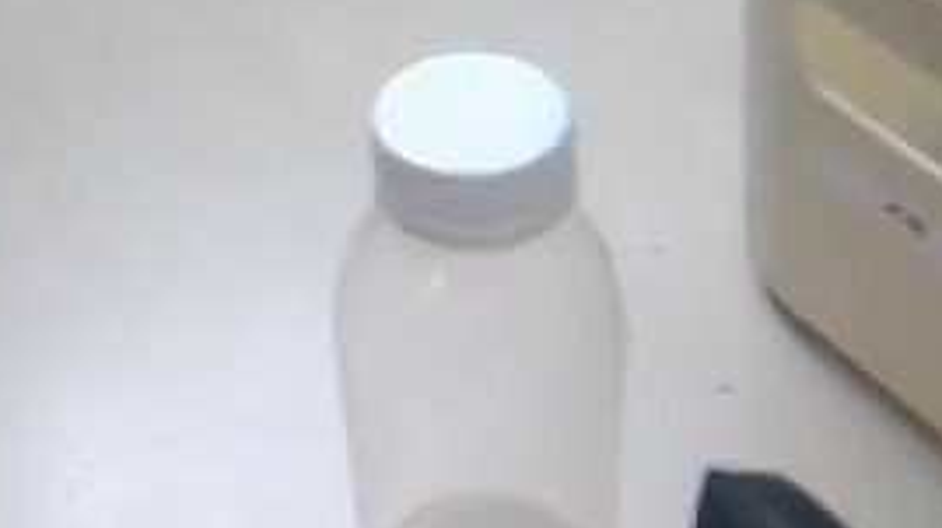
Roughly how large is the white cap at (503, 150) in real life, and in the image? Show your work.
Real size ≈ 3.7 cm
Edges: (376, 150), (576, 150)
Size in the image = 576 − 376 = 200 px
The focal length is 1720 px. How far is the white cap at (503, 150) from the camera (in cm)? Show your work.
Distance = focal length × real size ÷ size in the image = 1720 × 3.7 ÷ 200 = 31.8 cm
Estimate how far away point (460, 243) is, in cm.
31.9
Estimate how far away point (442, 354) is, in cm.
33.6
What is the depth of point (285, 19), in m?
0.62
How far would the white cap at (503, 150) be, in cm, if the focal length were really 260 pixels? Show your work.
Distance = focal length × real size ÷ size in the image = 260 × 3.7 ÷ 200 = 4.8 cm
